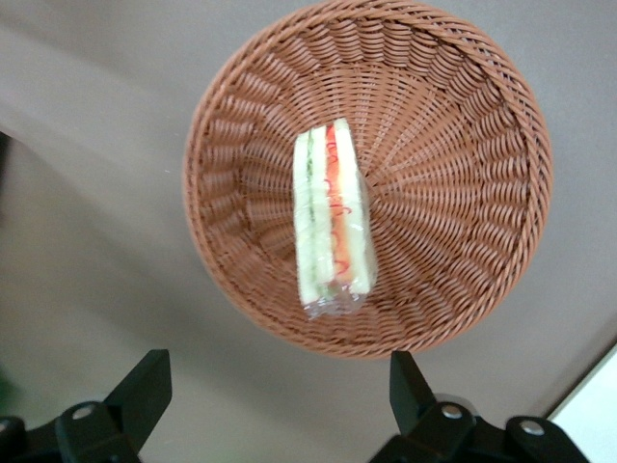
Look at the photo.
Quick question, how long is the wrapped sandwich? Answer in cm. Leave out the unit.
14.4

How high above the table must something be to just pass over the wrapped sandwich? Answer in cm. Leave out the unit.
12.8

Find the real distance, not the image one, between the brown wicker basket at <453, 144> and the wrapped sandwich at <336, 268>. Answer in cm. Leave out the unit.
15.7

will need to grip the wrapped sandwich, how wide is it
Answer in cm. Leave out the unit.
5.3

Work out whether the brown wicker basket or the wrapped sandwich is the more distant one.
brown wicker basket

